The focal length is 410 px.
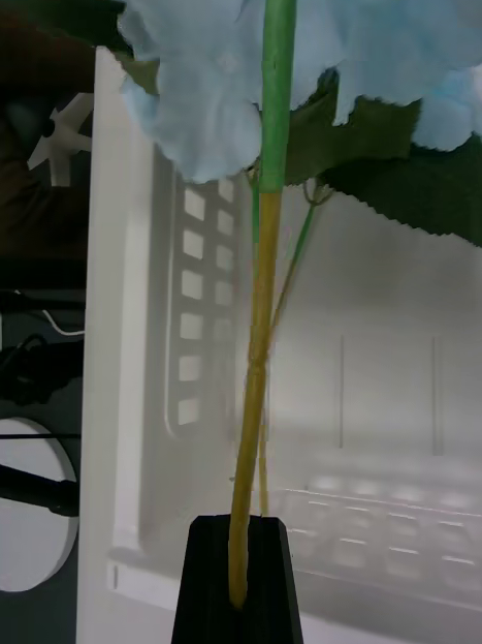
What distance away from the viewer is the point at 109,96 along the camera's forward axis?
385 mm

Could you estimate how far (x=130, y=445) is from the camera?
209mm

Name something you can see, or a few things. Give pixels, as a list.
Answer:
- blue flowers (201,88)

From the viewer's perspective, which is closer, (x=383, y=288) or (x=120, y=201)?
(x=383, y=288)

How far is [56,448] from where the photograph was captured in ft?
3.89

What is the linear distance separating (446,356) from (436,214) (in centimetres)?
9.6

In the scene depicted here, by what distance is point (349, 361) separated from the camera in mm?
273

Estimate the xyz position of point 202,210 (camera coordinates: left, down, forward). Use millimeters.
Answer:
(24, -72, 260)

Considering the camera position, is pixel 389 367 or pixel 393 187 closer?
pixel 393 187

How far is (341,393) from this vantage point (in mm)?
273

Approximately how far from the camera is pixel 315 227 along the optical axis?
28.7 centimetres

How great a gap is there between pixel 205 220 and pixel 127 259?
0.07 metres

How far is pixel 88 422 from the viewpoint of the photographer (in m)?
0.36

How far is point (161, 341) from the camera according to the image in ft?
0.73

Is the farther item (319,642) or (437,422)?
(437,422)

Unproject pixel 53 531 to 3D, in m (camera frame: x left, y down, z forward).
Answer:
(0.560, 0.626, 1.189)

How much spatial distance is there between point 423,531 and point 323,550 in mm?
61

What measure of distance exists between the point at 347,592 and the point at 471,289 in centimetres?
18.7
